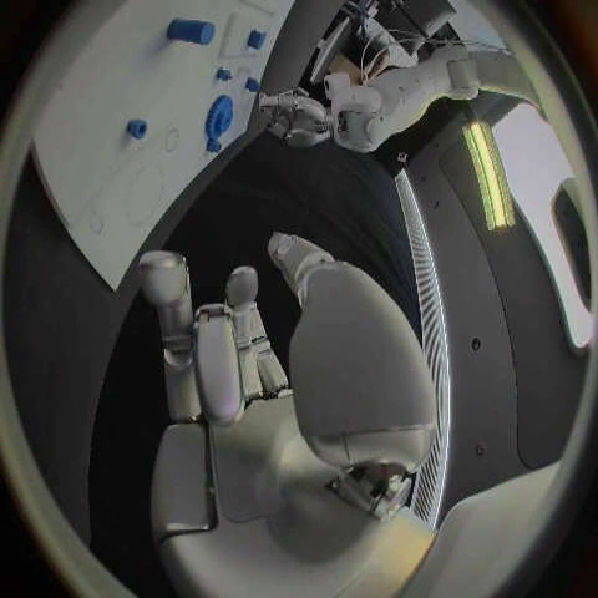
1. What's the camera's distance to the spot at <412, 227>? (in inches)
67.1 inches
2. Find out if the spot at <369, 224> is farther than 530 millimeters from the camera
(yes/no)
yes
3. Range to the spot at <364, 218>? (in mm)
1243 millimeters
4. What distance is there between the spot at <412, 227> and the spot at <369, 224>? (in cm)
98.8 centimeters
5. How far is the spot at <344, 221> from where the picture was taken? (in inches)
42.5 inches
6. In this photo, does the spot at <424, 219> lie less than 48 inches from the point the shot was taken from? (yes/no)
no
